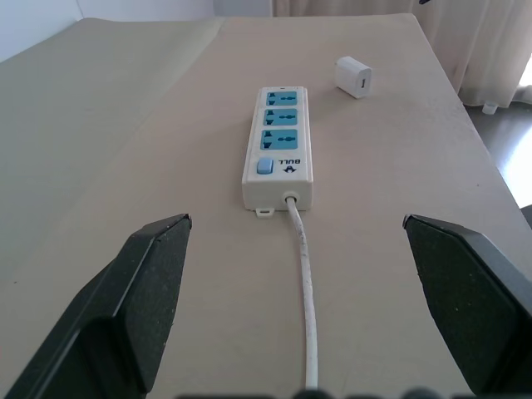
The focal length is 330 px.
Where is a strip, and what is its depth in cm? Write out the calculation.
Position in the image: (278, 145)
Edge pixels: (246, 152), (310, 152)
Span in the image = 310 - 246 = 64 px
Actual span ≈ 5.4 cm
Depth = focal length · actual span / span in the image = 330 · 5.4 / 64 = 27.8 cm
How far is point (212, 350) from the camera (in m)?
0.197
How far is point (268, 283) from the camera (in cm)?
22.6
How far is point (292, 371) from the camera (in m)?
0.184
